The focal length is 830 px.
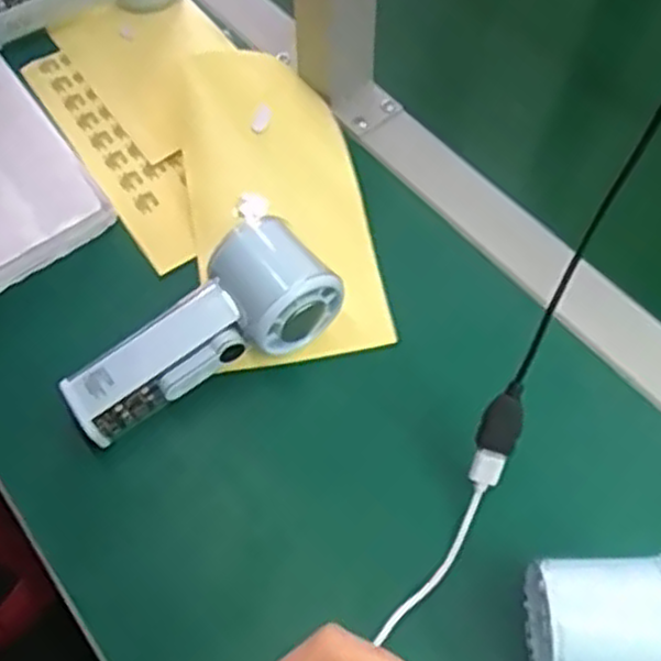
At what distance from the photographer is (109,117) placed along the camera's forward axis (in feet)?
1.834

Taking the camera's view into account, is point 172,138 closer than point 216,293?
No

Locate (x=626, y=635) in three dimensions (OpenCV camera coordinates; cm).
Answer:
(11.7, 12.0, 34.3)

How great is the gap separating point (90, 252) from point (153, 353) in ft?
0.354

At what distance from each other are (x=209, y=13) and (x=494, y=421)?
1.216 feet

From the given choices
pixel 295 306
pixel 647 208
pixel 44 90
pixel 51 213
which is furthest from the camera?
pixel 647 208

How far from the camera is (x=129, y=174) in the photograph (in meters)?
0.533

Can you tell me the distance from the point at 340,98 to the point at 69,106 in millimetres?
190

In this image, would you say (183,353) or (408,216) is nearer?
(183,353)

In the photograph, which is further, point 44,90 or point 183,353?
point 44,90

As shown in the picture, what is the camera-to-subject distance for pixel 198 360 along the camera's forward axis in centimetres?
43.5

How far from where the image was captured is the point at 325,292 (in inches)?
17.38

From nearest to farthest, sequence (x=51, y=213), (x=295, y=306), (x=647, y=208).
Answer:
(x=295, y=306) < (x=51, y=213) < (x=647, y=208)

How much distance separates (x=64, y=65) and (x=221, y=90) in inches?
5.48

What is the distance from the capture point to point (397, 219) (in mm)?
495

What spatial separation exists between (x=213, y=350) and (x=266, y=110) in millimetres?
170

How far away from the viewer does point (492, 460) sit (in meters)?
0.404

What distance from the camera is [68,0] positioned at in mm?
595

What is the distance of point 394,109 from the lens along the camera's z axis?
56.1 cm

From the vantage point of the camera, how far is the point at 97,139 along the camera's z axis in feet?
1.808

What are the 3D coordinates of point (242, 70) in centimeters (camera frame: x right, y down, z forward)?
(-5.7, -16.9, 52.6)

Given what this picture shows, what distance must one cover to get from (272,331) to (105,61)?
11.06 inches

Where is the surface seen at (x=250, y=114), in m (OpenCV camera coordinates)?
(-0.051, -0.138, 0.517)
